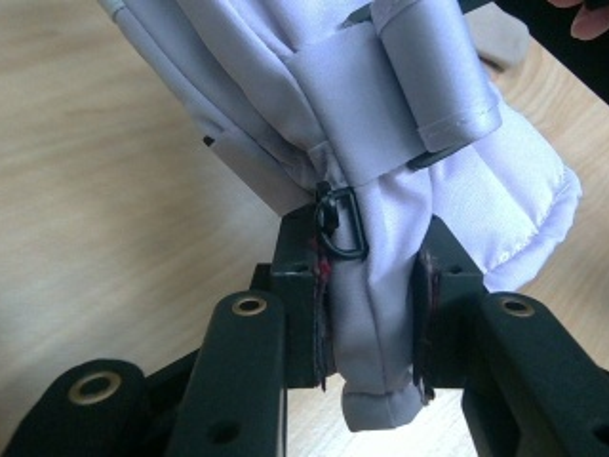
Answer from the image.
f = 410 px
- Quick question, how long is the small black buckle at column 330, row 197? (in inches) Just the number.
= 0.6
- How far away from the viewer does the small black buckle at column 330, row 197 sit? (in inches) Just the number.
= 3.3
